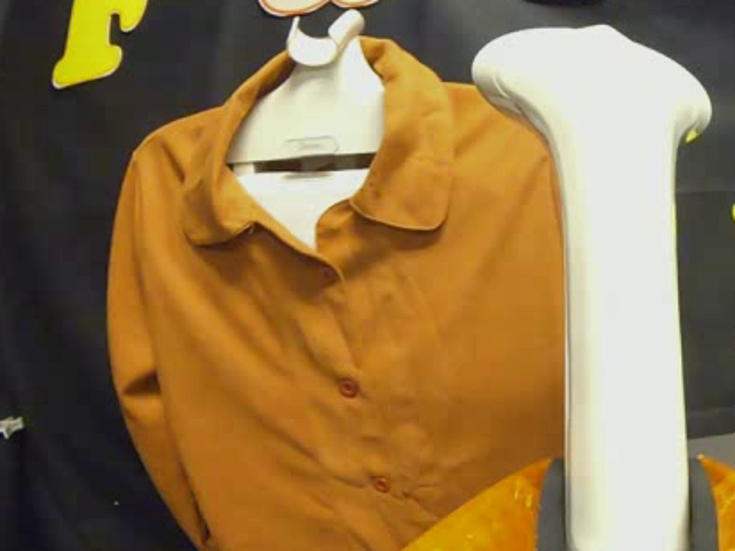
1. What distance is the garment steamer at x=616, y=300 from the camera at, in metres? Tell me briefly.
The camera sees the garment steamer at x=616, y=300 at a depth of 0.12 metres.
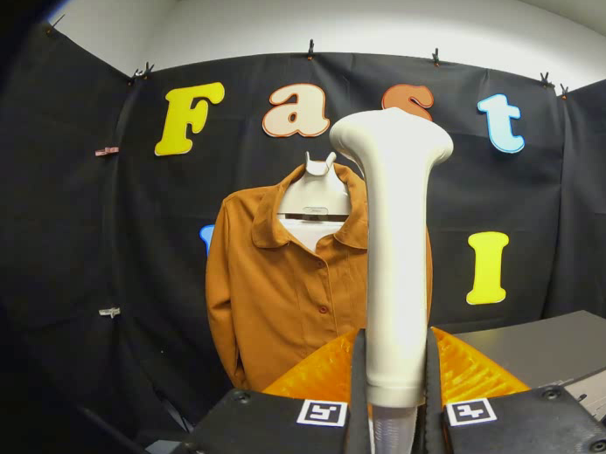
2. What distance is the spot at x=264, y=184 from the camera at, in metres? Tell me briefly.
The camera sees the spot at x=264, y=184 at a depth of 0.95 metres.
